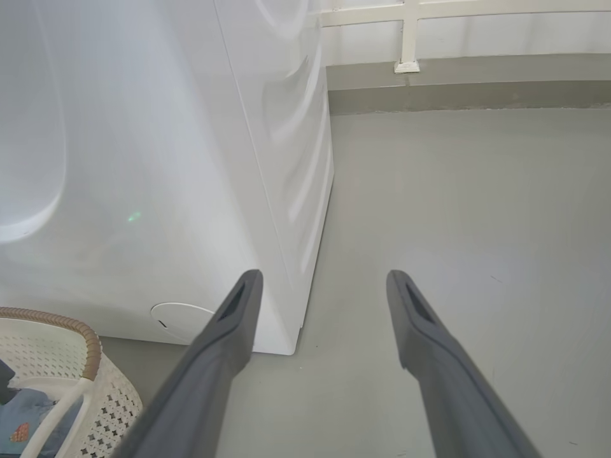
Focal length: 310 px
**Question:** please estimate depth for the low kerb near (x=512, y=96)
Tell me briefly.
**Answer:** It's roughly 78.9 cm from the lens.

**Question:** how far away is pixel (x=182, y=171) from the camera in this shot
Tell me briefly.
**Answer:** About 19.9 cm from the camera.

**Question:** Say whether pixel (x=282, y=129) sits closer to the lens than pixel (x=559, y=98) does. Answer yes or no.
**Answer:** Yes.

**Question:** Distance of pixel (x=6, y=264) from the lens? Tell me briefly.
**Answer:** Somewhere near 34.2 cm.

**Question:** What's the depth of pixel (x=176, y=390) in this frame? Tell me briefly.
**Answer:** Its depth is about 6.1 cm.

